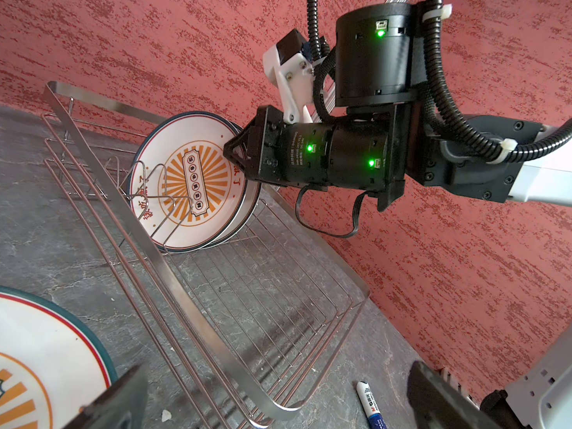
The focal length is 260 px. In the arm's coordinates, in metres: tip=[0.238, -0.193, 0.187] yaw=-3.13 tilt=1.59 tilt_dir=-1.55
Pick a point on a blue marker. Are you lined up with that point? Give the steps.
Blue marker: at (376, 420)
Where the gripper would land if lowered vertically: below the image
Error right in the image ≈ 0.283 m
Error up in the image ≈ 0.155 m
Image right, in the arm's axes = (cos(yaw), sin(yaw)) = (cos(-3.13), sin(-3.13)) = (-1.000, -0.012)
Image up, in the arm's axes = (-sin(yaw), cos(yaw)) = (0.012, -1.000)
Move = error right × image right + error up × image up = 0.283 × (-1.000, -0.012) + 0.155 × (0.012, -1.000) = (-0.281, -0.158) m
New position = tip + move = (0.238, -0.193) + (-0.281, -0.158) = (-0.043, -0.351) m
Distance to move = √((-0.281)² + (-0.158)²) = 0.322 m
Lined up (within 0.02 m)? 0.322 ≥ 0.02, so no
